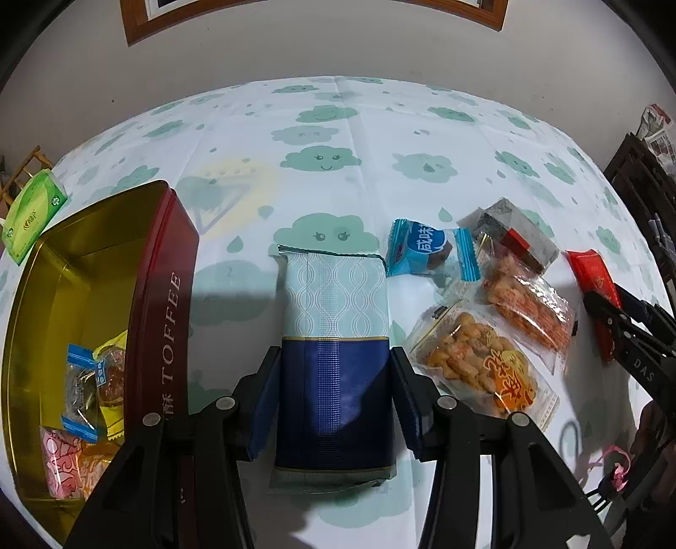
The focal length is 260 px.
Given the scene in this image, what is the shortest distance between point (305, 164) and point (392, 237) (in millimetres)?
102

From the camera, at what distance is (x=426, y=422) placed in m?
0.07

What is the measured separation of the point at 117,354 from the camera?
10.2cm

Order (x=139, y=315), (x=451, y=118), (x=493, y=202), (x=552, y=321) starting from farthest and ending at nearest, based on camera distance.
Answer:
(x=451, y=118), (x=493, y=202), (x=552, y=321), (x=139, y=315)

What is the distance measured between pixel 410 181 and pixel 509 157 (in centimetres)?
17.3

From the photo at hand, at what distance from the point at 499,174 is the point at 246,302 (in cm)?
26.4

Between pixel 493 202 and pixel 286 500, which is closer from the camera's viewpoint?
pixel 286 500

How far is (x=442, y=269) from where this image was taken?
137mm

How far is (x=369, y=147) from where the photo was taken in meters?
0.22

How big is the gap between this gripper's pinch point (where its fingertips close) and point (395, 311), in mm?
40

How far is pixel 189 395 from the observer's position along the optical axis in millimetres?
114

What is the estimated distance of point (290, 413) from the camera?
0.302 ft

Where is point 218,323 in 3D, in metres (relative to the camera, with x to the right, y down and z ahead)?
(-0.066, 0.020, 0.134)

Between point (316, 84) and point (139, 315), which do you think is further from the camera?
point (316, 84)

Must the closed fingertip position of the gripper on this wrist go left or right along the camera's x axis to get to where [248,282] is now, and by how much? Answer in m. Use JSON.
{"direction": "left", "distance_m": 0.052}

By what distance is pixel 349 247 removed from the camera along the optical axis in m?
0.16

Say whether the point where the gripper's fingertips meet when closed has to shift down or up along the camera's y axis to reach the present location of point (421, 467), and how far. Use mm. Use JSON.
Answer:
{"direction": "down", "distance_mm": 54}

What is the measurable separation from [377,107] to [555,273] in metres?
0.27

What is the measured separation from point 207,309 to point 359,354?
92 millimetres

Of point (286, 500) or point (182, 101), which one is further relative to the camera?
point (182, 101)

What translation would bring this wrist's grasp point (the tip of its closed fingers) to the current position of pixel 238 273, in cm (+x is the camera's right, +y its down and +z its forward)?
(-5.9, -4.3, 1.9)

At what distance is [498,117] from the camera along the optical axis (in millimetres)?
307

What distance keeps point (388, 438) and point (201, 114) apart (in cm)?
40.7

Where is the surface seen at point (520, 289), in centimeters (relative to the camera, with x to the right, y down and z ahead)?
(11.0, 0.1, 12.9)

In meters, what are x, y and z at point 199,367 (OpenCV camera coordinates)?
(-0.074, 0.043, 0.122)

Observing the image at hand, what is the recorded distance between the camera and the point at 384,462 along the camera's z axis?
84 millimetres

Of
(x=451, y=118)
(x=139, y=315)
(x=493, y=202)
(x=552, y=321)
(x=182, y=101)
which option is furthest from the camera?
(x=182, y=101)
